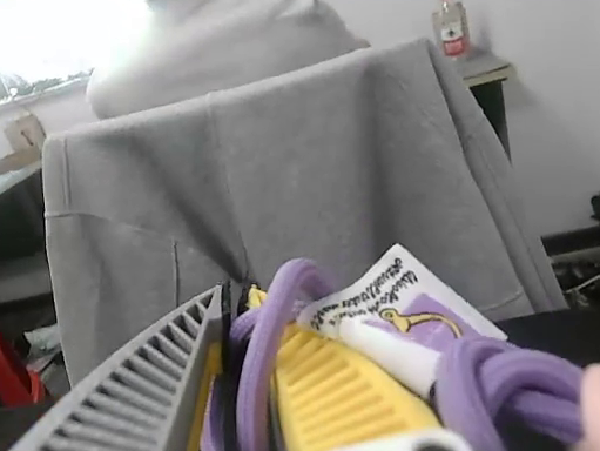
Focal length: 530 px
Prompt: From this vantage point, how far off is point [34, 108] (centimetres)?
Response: Its depth is about 224.3 centimetres.

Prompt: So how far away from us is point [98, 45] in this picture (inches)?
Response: About 85.1 inches.

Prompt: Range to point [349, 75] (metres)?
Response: Point [349, 75] sits about 0.536 metres away.

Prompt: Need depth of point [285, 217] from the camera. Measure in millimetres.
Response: I'd estimate 572 millimetres.

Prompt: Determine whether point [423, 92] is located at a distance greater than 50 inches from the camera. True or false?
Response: false

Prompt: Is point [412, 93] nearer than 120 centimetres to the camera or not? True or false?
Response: true

